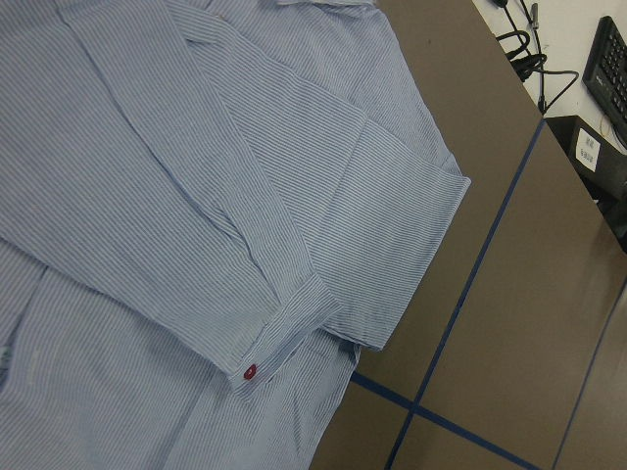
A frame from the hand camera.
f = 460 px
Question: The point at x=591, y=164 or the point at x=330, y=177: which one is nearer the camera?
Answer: the point at x=330, y=177

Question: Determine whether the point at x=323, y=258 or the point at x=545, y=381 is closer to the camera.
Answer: the point at x=323, y=258

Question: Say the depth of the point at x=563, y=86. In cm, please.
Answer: approx. 81.8 cm

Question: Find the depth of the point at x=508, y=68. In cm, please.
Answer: approx. 53.7 cm

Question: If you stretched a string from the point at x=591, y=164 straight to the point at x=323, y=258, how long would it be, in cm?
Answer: approx. 62.1 cm

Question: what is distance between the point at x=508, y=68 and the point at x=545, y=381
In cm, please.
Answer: approx. 46.4 cm

